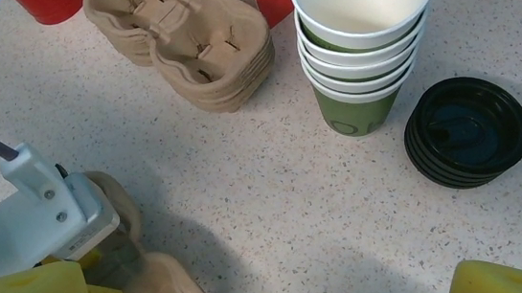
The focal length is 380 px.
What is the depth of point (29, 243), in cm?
21.5
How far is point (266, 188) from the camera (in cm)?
38.0
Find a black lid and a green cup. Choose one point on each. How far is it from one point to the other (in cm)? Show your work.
Black lid: pixel (468, 123), depth ≈ 32.6 cm
Green cup: pixel (353, 115), depth ≈ 31.8 cm
Difference in the image plane ≈ 10.4 cm
Depth difference = 32.6 − 31.8 = 0.8 cm
Total distance = √(difference in the image plane² + depth difference²) = √(10.4² + 0.8²) = 10.4 cm
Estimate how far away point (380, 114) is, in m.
0.325
